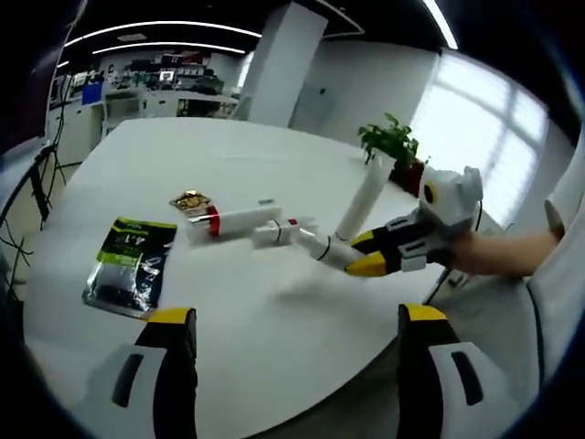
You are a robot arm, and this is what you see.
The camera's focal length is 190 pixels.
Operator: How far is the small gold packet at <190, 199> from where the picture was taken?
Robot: 32.5 centimeters
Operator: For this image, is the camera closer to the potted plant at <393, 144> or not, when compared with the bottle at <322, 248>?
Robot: nope
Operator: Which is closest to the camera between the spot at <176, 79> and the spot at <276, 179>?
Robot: the spot at <276, 179>
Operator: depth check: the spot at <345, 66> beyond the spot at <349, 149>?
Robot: yep
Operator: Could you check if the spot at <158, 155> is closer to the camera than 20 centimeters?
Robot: nope
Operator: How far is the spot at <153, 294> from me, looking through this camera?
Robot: 17.0 centimeters
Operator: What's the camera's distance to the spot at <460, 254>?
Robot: 17.9 centimeters
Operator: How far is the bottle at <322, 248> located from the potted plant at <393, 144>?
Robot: 90.4 centimeters
